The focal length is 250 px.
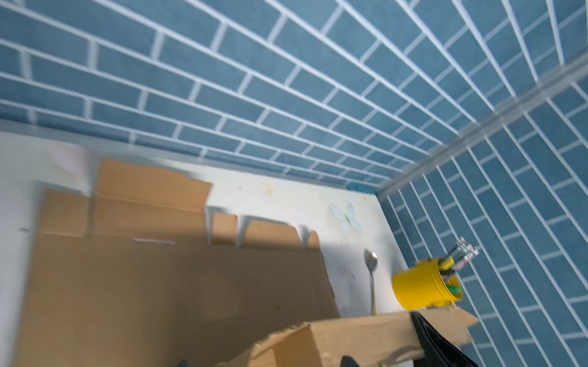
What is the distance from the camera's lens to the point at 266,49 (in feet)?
1.222

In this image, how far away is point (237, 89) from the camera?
0.405 m

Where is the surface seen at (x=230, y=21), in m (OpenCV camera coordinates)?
(-0.079, -0.178, 0.326)

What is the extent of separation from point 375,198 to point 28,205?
83.5 centimetres

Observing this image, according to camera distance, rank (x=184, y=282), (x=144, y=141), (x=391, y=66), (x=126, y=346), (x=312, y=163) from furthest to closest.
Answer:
(x=312, y=163)
(x=391, y=66)
(x=144, y=141)
(x=184, y=282)
(x=126, y=346)

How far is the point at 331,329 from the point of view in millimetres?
225

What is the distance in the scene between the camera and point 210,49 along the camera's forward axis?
1.129 feet

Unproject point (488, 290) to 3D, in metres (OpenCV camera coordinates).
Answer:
(0.502, 0.266, 0.696)

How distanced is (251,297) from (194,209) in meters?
0.162

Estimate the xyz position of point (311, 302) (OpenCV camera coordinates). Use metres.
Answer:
(0.031, 0.209, 0.458)

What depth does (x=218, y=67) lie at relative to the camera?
36.6 centimetres

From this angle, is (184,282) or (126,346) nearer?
(126,346)

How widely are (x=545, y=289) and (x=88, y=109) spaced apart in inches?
37.88

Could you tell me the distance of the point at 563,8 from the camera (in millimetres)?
519

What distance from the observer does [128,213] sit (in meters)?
0.324

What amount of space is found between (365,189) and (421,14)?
529 mm

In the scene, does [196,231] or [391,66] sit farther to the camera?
[391,66]

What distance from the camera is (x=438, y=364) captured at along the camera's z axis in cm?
27.0

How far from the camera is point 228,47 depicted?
351mm

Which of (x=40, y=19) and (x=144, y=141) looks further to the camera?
(x=144, y=141)

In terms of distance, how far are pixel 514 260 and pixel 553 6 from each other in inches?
19.14

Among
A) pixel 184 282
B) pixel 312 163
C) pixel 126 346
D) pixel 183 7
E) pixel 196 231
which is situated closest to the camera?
pixel 126 346

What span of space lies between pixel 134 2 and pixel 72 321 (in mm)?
320
